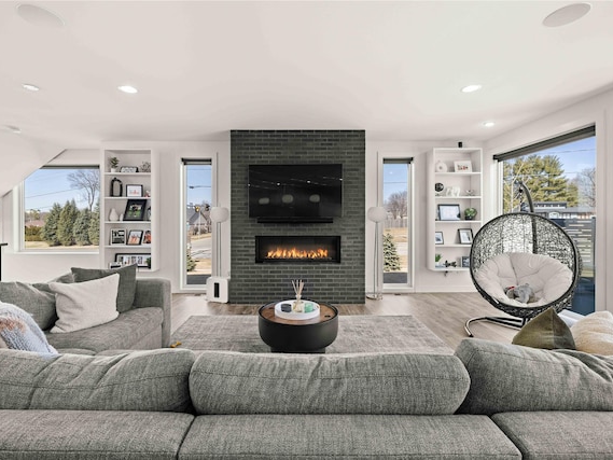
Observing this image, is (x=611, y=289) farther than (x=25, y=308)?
Yes

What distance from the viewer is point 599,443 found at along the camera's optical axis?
77 centimetres

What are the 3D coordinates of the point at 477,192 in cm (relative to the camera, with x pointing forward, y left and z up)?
(537, -278, 61)

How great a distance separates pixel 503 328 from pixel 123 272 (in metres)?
3.91

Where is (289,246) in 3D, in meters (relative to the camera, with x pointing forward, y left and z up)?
(4.84, 0.26, -0.24)

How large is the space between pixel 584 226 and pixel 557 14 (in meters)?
2.79

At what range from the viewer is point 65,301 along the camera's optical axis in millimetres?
2177

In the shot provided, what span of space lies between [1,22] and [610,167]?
5.15 metres

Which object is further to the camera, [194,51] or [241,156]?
[241,156]

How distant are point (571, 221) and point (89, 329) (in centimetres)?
511

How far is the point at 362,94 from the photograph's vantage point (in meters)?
3.31

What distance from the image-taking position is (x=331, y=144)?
4.70 meters

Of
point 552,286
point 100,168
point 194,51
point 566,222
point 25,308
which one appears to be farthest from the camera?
point 100,168

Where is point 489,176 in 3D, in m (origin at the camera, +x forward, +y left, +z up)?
(5.36, -2.97, 0.87)

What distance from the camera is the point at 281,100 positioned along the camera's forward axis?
11.3 feet

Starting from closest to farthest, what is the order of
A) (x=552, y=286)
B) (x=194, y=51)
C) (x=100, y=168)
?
(x=194, y=51) → (x=552, y=286) → (x=100, y=168)

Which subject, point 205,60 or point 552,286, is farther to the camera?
point 552,286

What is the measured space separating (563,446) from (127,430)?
1.01 metres

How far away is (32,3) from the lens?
1.86 meters

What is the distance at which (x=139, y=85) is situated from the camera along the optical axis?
3029 millimetres

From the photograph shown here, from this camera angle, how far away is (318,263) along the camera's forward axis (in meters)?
4.75

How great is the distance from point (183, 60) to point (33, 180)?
4.95 metres

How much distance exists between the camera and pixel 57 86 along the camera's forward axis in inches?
119
